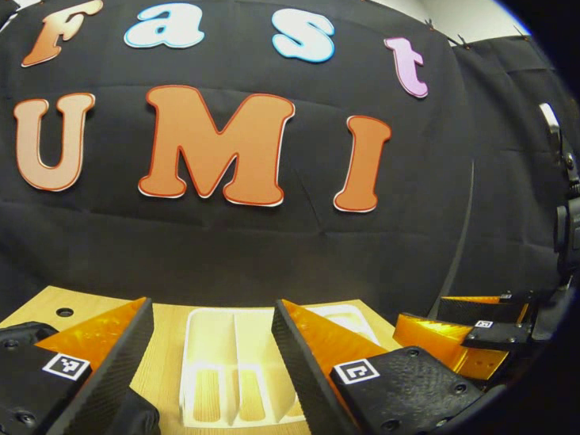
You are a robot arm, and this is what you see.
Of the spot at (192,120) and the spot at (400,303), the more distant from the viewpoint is the spot at (400,303).
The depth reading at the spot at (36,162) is 0.438 meters.
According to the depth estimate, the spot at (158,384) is 0.364 meters from the camera.
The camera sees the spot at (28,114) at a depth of 0.385 meters.
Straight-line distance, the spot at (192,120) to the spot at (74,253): 0.576 meters.
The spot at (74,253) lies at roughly 0.550 meters from the camera.
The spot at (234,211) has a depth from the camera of 0.659 meters.
